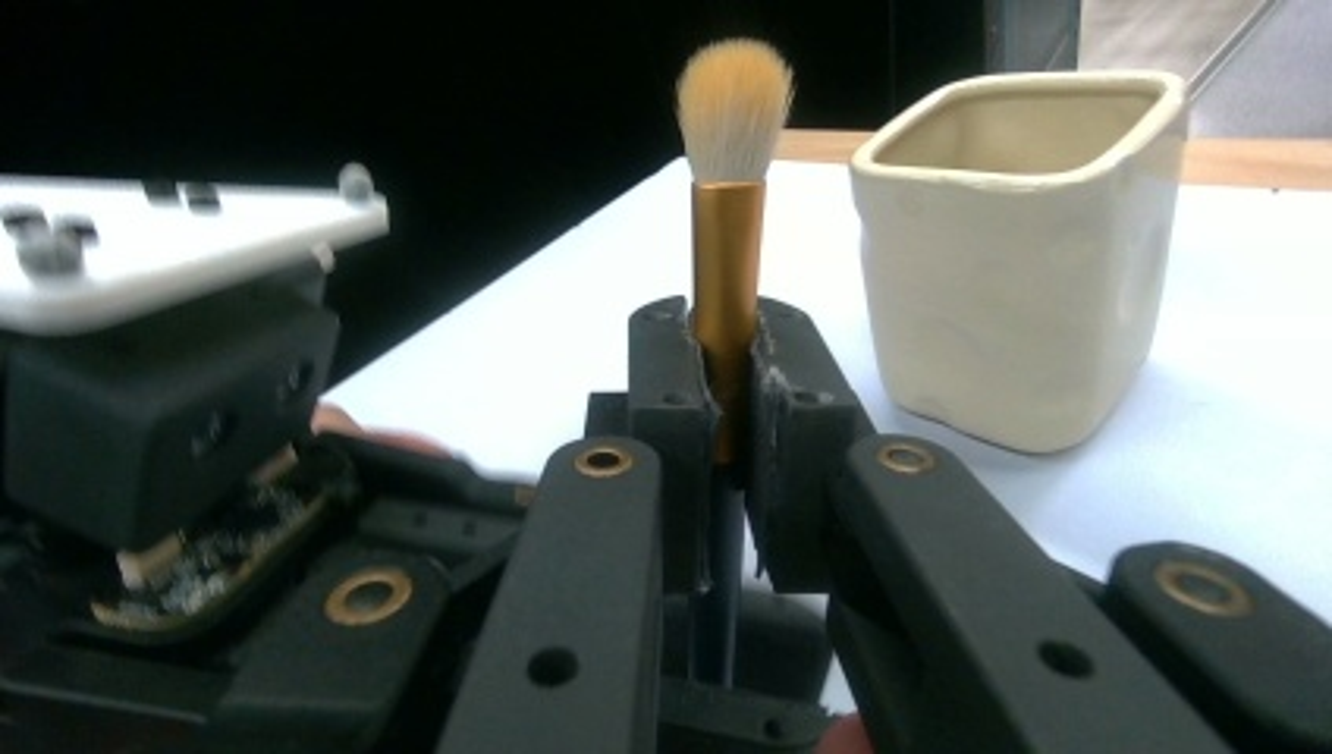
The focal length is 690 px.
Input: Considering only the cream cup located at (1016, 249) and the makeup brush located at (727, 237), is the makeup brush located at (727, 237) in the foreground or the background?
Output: the foreground
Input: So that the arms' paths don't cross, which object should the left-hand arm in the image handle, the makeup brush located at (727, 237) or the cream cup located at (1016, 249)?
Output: the makeup brush
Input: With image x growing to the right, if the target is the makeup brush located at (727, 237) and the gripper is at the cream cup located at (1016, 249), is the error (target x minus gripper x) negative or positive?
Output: negative
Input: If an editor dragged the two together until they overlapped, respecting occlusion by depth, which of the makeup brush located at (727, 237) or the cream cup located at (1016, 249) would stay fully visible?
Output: the makeup brush
